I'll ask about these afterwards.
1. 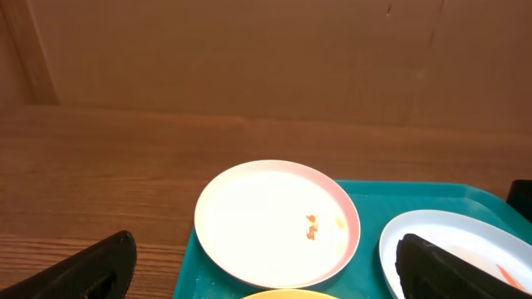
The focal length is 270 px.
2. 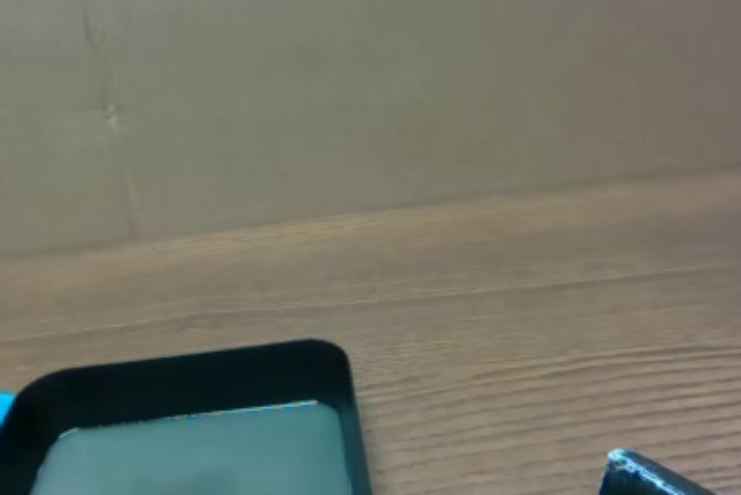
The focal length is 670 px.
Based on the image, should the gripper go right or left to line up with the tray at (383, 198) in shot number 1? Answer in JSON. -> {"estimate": "right"}
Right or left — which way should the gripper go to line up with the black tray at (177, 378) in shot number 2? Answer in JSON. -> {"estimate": "left"}
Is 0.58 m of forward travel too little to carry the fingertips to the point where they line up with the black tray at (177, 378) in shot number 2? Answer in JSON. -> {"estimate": false}
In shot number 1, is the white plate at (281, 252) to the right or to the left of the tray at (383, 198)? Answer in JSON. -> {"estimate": "left"}
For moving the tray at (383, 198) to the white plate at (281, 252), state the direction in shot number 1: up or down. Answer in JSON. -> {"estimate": "down"}
